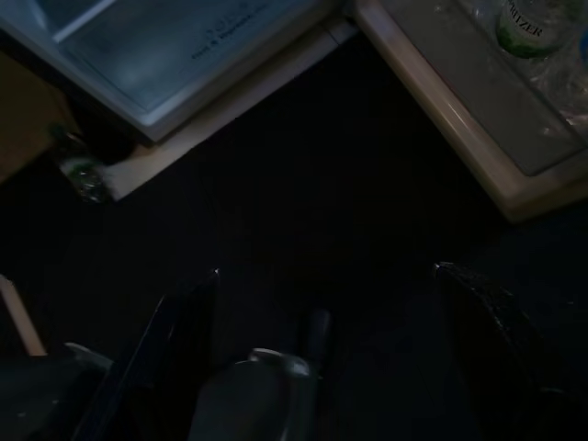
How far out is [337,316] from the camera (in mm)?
634

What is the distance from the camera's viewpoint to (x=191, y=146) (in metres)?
0.746

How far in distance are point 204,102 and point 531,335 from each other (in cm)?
72.8

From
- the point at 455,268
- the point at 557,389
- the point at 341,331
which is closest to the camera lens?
the point at 557,389

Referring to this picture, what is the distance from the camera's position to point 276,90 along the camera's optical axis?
0.733m

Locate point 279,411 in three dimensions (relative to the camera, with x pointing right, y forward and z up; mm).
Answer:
(-10, 265, -138)

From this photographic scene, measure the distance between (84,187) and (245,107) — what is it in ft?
1.223

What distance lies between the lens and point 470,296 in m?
0.086

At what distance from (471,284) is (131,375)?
0.075 metres

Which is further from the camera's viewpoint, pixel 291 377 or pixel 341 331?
pixel 341 331

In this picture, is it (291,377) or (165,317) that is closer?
(165,317)

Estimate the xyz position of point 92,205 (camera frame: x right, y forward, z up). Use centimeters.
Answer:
(-41.3, 76.2, 2.4)

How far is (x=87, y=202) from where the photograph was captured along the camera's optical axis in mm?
764

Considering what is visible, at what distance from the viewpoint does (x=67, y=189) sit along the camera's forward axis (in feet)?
2.534

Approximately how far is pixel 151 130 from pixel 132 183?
0.396ft

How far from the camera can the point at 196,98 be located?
70.1cm

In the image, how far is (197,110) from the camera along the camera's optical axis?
0.732 metres
